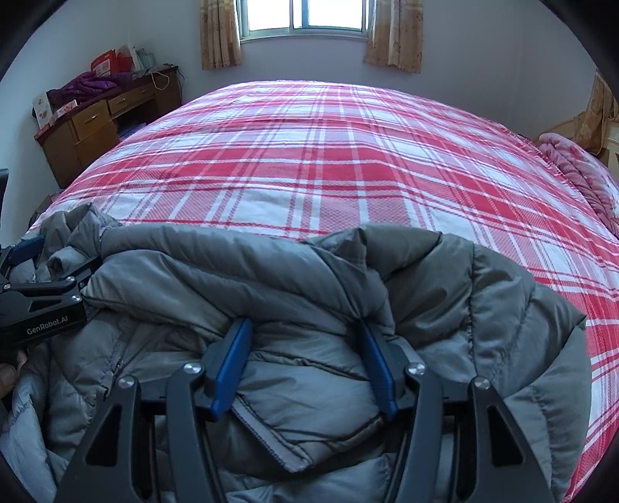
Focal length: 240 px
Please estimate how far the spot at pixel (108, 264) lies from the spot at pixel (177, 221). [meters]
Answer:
About 0.069 m.
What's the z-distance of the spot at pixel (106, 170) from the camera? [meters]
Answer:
About 0.259 m from the camera.
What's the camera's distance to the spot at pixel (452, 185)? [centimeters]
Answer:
I'd estimate 20.9 cm.
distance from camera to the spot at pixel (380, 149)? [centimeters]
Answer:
Estimated at 25.2 cm.
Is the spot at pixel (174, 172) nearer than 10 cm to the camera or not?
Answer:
No
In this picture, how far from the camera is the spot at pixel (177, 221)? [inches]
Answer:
Maybe 6.6 in.
